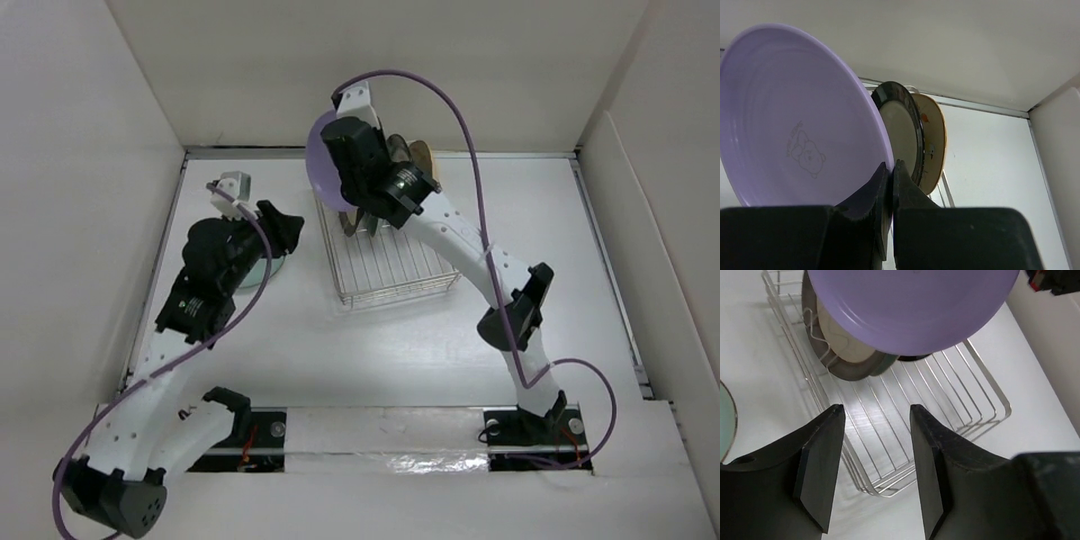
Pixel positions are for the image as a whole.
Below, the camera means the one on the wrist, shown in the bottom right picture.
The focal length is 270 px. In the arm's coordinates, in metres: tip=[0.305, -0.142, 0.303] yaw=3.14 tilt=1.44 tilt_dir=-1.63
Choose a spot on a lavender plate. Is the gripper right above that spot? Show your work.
Lavender plate: at (912, 272)
Where the gripper would land: (799, 487)
Gap right in the picture ≈ 0.042 m
Gap up in the picture ≈ 0.155 m
Picture right, in the arm's axes = (cos(yaw), sin(yaw)) = (cos(3.14), sin(3.14)) = (-1.000, 0.002)
Picture up, in the arm's axes = (-sin(yaw), cos(yaw)) = (-0.002, -1.000)
Move = gap right * picture right + gap up * picture up = 0.042 * (-1.000, 0.002) + 0.155 * (-0.002, -1.000) = (-0.042, -0.155) m
Goal = tip + move = (0.305, -0.142) + (-0.042, -0.155) = (0.263, -0.297) m
Distance to move = sqrt((-0.042)^2 + (-0.155)^2) = 0.161 m
Lined up (within 0.02 m)? 0.161 >= 0.02, so no
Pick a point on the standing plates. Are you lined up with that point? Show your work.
Standing plates: at (846, 358)
Where the gripper would land: (799, 487)
Gap right in the picture ≈ 0.035 m
Gap up in the picture ≈ 0.182 m
Picture right, in the arm's axes = (cos(yaw), sin(yaw)) = (cos(3.14), sin(3.14)) = (-1.000, 0.002)
Picture up, in the arm's axes = (-sin(yaw), cos(yaw)) = (-0.002, -1.000)
Move = gap right * picture right + gap up * picture up = 0.035 * (-1.000, 0.002) + 0.182 * (-0.002, -1.000) = (-0.035, -0.182) m
Goal = tip + move = (0.305, -0.142) + (-0.035, -0.182) = (0.270, -0.324) m
Distance to move = sqrt((-0.035)^2 + (-0.182)^2) = 0.185 m
Lined up (within 0.02 m)? 0.185 >= 0.02, so no
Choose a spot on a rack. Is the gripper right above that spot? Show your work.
Rack: at (953, 403)
Where the gripper would land: (799, 487)
Gap right in the picture ≈ 0.289 m
Gap up in the picture ≈ 0.183 m
Picture right, in the arm's axes = (cos(yaw), sin(yaw)) = (cos(3.14), sin(3.14)) = (-1.000, 0.002)
Picture up, in the arm's axes = (-sin(yaw), cos(yaw)) = (-0.002, -1.000)
Move = gap right * picture right + gap up * picture up = 0.289 * (-1.000, 0.002) + 0.183 * (-0.002, -1.000) = (-0.289, -0.182) m
Goal = tip + move = (0.305, -0.142) + (-0.289, -0.182) = (0.016, -0.324) m
Distance to move = sqrt((-0.289)^2 + (-0.182)^2) = 0.342 m
Lined up (within 0.02 m)? 0.342 >= 0.02, so no
